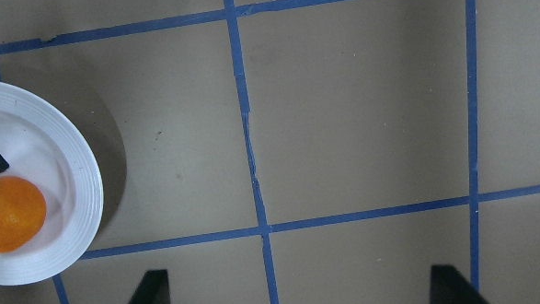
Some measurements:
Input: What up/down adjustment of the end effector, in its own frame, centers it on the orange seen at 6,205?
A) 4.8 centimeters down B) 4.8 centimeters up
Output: A
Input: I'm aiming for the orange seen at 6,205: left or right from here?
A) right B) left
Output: B
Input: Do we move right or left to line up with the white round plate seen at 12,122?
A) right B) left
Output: B
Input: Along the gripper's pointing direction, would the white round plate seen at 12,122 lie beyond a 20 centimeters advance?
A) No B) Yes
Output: B
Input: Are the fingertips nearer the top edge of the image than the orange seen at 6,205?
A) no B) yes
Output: A
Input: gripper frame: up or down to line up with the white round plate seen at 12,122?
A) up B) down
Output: A
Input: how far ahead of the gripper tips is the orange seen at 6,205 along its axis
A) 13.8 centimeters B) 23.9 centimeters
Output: B
